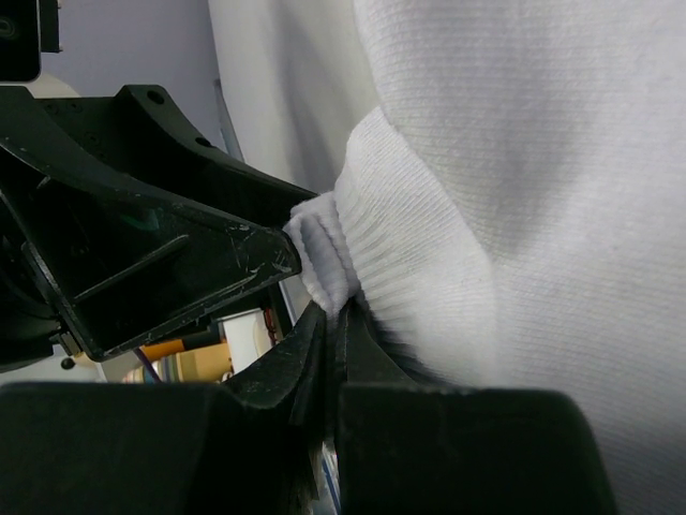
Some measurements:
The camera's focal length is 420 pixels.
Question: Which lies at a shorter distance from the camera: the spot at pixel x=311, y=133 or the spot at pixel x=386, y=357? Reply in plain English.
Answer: The spot at pixel x=386, y=357 is the nearer one.

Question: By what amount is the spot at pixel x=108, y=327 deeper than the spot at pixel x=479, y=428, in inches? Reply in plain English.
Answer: My estimate is 4.6 inches.

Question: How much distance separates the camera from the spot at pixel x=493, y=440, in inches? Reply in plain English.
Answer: Approximately 1.2 inches.

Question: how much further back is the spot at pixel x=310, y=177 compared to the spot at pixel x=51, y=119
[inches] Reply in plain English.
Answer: Around 1.9 inches, I think.

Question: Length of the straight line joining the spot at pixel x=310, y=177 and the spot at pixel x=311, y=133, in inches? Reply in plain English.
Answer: I get 1.0 inches.

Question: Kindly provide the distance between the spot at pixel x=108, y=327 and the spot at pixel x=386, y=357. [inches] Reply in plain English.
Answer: approx 4.4 inches

